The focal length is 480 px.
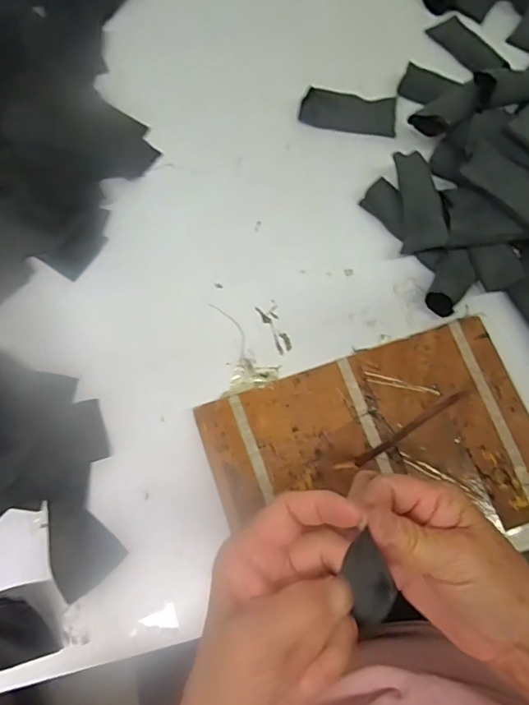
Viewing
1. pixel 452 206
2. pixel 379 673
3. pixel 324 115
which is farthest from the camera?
pixel 324 115

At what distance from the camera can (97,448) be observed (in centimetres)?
41.6

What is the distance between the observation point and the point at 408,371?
16.82 inches

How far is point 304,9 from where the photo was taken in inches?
22.64

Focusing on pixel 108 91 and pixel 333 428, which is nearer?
pixel 333 428

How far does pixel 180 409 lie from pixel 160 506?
8.3cm

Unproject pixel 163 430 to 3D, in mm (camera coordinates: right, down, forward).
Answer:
(-88, 68, 424)

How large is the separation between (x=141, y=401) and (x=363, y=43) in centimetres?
46.9

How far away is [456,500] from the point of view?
26.0 cm

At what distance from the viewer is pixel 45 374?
431mm

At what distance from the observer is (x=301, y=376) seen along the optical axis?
429 millimetres

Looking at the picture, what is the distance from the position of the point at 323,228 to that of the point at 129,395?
0.811ft

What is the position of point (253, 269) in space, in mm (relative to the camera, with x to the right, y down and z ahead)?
(-11, -81, 473)

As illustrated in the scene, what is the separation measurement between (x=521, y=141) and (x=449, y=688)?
0.420 meters

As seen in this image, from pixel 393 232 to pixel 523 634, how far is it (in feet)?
1.134

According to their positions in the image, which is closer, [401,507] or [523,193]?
[401,507]

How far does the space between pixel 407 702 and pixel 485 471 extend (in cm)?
19.1

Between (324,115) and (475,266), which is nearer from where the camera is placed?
(475,266)

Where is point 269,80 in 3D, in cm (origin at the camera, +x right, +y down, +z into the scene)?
(0.5, -31.1, 55.3)

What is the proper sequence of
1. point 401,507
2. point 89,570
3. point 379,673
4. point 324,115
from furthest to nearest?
point 324,115
point 89,570
point 379,673
point 401,507

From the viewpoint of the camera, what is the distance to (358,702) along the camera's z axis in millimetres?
289

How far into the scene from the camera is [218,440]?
1.339 feet

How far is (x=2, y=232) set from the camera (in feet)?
1.480
